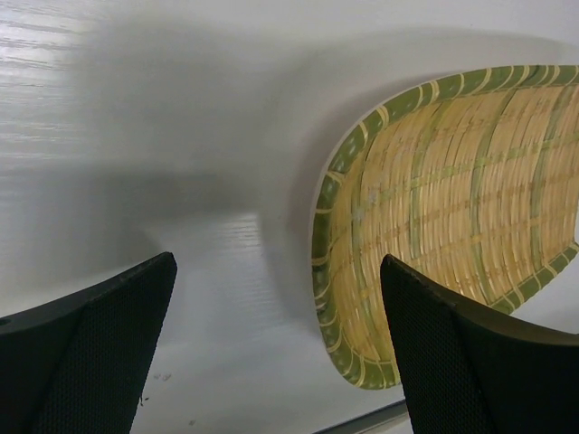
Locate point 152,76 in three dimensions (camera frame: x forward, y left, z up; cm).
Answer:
(13.0, 5.1, 5.3)

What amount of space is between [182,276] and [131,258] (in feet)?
0.08

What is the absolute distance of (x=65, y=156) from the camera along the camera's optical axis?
12.7 cm

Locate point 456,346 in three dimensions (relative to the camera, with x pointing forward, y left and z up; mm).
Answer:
(79, -37, -28)

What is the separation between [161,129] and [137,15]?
39 millimetres

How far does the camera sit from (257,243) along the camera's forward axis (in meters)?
0.17

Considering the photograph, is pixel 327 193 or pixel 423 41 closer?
pixel 327 193

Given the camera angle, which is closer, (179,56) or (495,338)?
(495,338)

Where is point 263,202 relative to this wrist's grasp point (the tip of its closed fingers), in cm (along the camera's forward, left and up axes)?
(1.8, 0.6, 2.5)

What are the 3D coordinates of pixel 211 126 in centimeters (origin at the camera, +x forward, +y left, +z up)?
(14.5, 3.2, 3.9)

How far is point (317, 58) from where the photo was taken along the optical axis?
6.07 inches

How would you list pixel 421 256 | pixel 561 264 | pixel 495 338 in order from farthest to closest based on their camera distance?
pixel 561 264
pixel 421 256
pixel 495 338

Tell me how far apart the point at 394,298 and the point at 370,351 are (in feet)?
0.29

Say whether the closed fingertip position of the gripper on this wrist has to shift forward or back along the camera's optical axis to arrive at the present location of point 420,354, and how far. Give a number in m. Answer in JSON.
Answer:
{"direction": "back", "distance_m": 0.048}

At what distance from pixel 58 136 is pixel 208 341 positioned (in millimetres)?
115

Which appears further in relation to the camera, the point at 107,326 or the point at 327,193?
the point at 327,193

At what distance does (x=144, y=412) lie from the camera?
180mm

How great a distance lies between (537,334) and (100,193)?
14.3 cm

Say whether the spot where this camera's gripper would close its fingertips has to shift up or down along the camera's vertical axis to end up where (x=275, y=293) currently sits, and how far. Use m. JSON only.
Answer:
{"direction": "down", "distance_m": 0.022}

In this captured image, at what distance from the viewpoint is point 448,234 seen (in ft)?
0.73

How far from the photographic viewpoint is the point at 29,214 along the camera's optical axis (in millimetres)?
129

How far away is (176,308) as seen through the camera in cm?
16.7

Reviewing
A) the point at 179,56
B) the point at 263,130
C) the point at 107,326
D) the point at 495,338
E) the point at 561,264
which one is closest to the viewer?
the point at 495,338

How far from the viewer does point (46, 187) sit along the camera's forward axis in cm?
12.8

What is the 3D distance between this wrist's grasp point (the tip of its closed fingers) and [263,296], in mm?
44

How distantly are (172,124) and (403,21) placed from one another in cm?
11.7

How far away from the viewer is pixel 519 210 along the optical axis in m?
0.23
